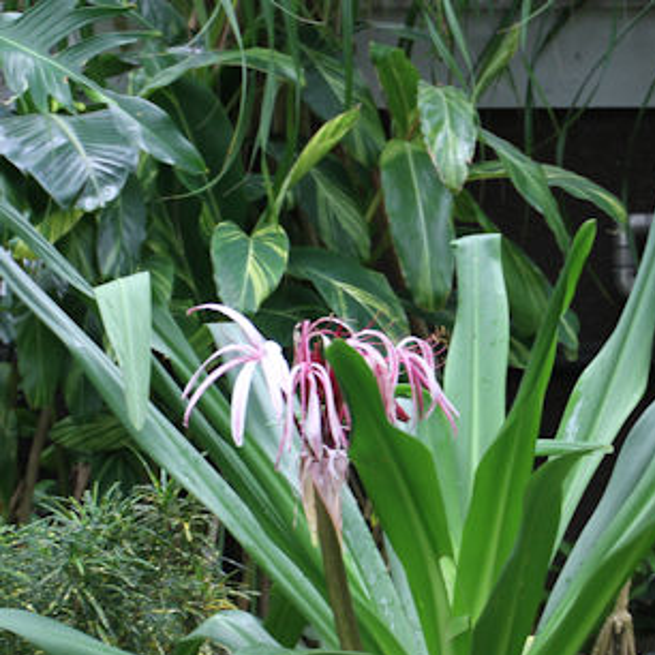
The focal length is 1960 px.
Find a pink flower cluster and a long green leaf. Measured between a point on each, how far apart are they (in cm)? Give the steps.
Pink flower cluster: pixel (320, 392), depth ≈ 284.0 cm
Long green leaf: pixel (634, 328), depth ≈ 324.1 cm
Offset in the image plane ≈ 52.4 cm
Depth offset = 324.1 - 284.0 = 40.1 cm
Distance = sqrt(offset in the image plane^2 + depth offset^2) = sqrt(52.4^2 + 40.1^2) = 66.0 cm
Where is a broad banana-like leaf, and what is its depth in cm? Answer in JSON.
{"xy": [510, 450], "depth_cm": 287.8}
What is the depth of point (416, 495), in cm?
292.6
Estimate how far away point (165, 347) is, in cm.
306.2
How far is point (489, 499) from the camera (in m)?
2.950
